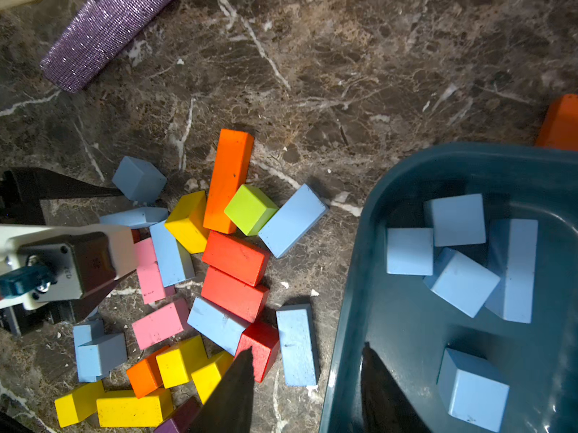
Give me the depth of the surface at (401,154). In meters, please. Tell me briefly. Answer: The depth is 0.195 meters.
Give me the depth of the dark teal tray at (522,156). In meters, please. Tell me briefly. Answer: The depth is 0.115 meters.
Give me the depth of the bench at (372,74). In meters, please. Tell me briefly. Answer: The depth is 0.203 meters.
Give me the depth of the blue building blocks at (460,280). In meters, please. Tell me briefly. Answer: The depth is 0.151 meters.
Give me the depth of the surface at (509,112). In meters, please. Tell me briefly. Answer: The depth is 0.170 meters.
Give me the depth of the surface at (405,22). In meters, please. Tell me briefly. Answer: The depth is 0.195 meters.
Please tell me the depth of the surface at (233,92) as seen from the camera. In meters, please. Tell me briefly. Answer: I'd say 0.246 meters.
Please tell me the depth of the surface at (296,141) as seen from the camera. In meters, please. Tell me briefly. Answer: Roughly 0.225 meters from the viewpoint.
